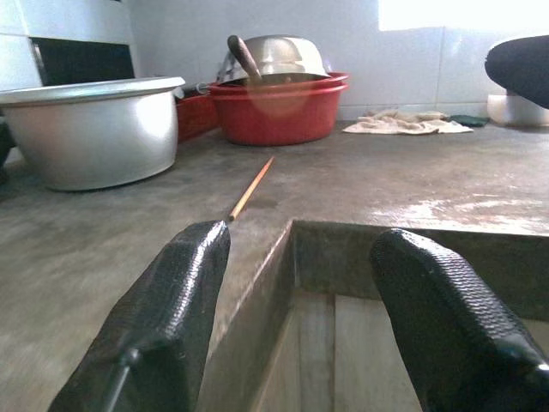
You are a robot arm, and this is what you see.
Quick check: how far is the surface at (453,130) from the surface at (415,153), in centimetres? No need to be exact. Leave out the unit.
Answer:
19
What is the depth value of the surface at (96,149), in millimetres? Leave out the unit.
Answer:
407
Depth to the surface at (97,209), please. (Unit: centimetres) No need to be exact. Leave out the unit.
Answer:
37
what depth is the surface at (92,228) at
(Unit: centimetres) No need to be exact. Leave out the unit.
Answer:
33
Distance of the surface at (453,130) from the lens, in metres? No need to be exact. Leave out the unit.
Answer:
0.64
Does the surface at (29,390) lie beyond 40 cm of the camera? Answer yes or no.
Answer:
No.
